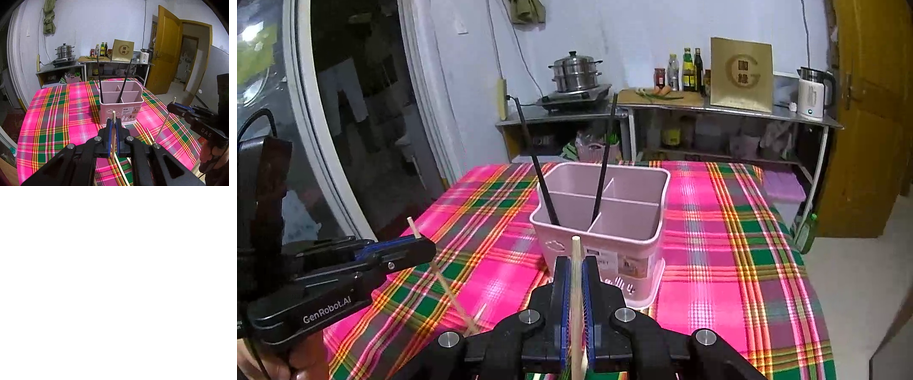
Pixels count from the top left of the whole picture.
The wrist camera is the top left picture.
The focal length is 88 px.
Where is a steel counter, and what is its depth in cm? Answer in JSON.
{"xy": [60, 68], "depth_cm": 94.0}
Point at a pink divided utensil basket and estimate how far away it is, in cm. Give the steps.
Position in the image: (121, 113)
Opposite edges: (99, 104), (143, 101)
Apparent size = sqrt((143 - 99)**2 + (104 - 101)**2) = 44 px
Real size ~ 14.1 cm
Distance from the camera = focal length * real size / apparent size = 88 * 14.1 / 44 = 28.2 cm
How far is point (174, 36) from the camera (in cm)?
111.0
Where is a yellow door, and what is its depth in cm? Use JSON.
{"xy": [164, 50], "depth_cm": 126.1}
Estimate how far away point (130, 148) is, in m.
0.070
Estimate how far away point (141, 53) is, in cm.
120.7
